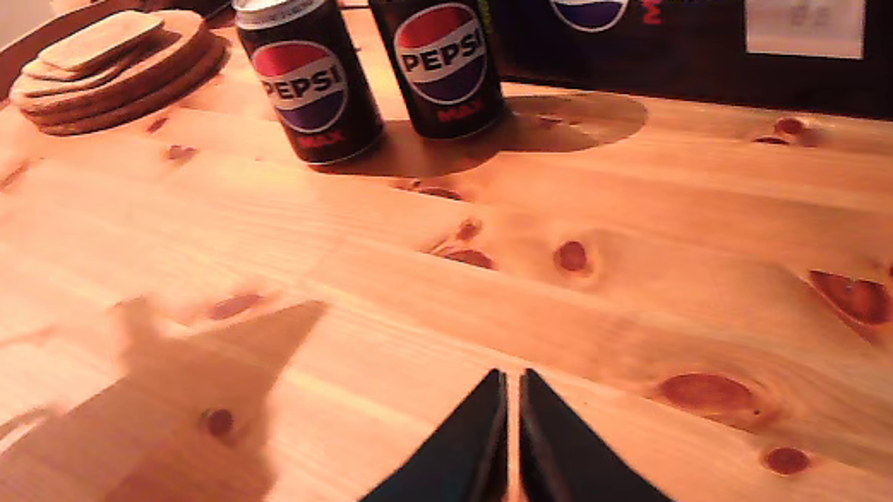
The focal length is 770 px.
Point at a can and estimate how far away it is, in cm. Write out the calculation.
Pixel: (292, 29)
Edges: (266, 88), (353, 47)
Size in pixels = √((353 − 266)² + (88 − 47)²) = 96 px
Actual size ≈ 6.0 cm
Distance from the camera = focal length × actual size / size in pixels = 770 × 6.0 / 96 = 48.1 cm
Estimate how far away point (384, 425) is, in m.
0.34
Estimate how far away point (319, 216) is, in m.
0.48
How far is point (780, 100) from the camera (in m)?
0.45
